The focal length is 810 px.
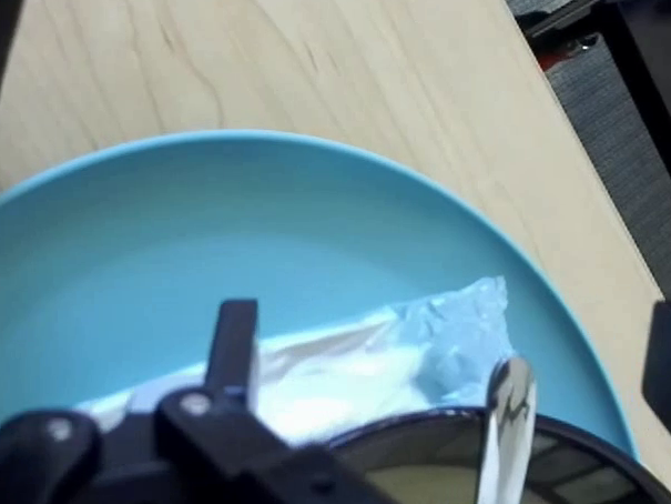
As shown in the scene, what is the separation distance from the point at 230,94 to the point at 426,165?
0.240 ft

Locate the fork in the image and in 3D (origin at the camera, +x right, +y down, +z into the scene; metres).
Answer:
[508, 446], at (0.041, 0.046, 0.195)

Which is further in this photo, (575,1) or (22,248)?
(575,1)

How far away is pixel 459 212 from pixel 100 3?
0.128 meters

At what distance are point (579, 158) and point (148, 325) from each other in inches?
6.99

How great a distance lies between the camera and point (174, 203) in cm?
23.0

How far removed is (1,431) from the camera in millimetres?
109

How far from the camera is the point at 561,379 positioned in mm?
283

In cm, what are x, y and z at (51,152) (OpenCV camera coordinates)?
(-7.9, -2.7, 22.2)

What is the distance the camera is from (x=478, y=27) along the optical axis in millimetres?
298

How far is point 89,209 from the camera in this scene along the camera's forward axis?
0.216 metres

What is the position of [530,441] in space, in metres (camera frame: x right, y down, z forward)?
(0.047, 0.046, 0.201)

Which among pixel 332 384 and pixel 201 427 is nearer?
pixel 201 427

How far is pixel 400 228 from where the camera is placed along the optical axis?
26.4cm

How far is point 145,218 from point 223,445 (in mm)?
131

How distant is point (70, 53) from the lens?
0.745ft

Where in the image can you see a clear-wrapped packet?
[349,380]

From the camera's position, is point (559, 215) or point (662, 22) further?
point (662, 22)

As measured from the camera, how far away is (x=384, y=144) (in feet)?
0.895

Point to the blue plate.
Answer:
(240, 232)
